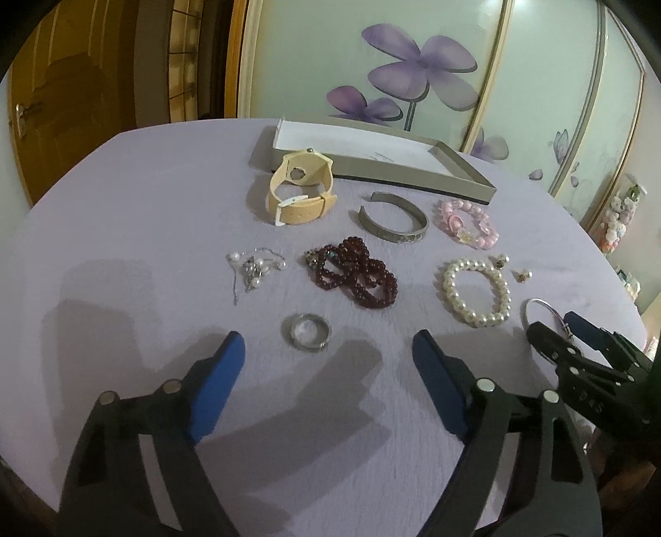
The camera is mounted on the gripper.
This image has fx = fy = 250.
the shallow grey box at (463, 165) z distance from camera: 14 inches.
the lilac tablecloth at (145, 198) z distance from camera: 8 inches.
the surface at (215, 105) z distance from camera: 111 inches.
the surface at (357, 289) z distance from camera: 6 inches.
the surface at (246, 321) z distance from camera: 5 inches.
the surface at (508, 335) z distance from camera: 6 inches.
